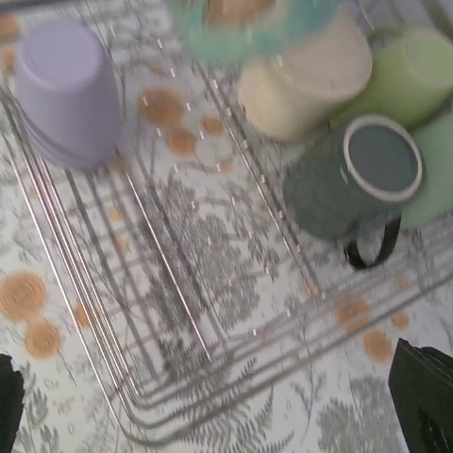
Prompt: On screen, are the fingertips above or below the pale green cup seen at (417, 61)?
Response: Below.

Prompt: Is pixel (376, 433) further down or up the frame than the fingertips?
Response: Down.

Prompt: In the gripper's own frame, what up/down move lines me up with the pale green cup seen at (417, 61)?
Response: 5.5 centimetres up.

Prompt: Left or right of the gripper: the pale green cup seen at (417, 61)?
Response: Right.

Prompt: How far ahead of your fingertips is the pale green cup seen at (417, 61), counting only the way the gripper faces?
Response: Around 29.2 centimetres.

